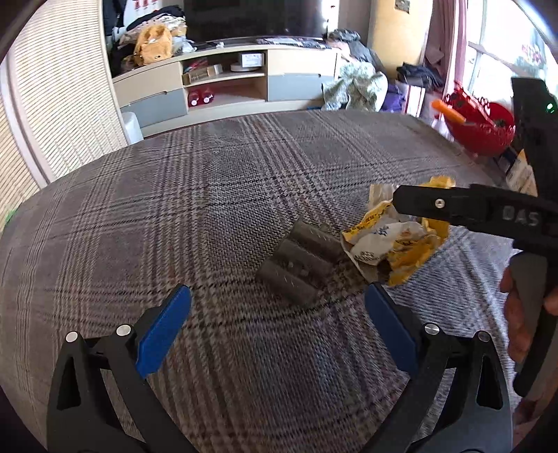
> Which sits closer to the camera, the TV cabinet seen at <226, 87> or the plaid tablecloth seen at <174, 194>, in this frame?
The plaid tablecloth is closest.
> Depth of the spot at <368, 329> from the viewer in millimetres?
The spot at <368, 329> sits about 121 mm away.
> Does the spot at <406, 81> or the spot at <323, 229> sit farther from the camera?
The more distant is the spot at <406, 81>.
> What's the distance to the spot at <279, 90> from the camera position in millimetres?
Looks like 1143 mm.
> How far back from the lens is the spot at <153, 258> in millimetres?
Its depth is about 148 mm.
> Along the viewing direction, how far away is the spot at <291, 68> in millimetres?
Depth: 1042 mm.
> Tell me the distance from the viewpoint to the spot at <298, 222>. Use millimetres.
The depth is 158 mm.
